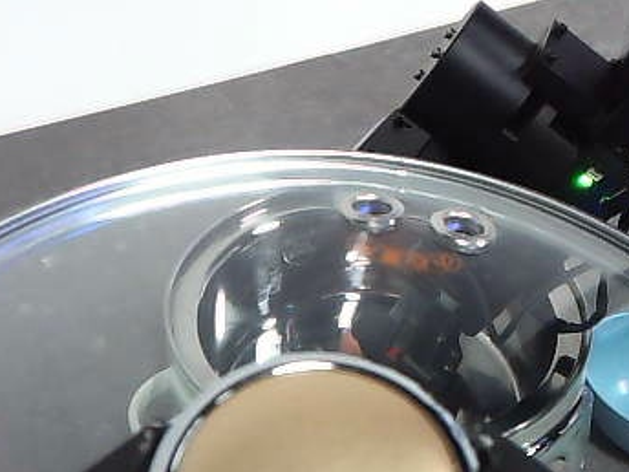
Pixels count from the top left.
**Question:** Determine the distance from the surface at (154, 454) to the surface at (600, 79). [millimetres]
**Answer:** around 317 millimetres

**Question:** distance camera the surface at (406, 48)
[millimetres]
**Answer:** around 1015 millimetres

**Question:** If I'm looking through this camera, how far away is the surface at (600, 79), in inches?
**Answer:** around 14.7 inches

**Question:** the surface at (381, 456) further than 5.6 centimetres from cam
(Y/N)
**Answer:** Y

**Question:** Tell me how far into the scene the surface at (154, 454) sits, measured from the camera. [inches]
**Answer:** around 4.4 inches

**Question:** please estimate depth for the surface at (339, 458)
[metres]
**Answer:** around 0.104 metres

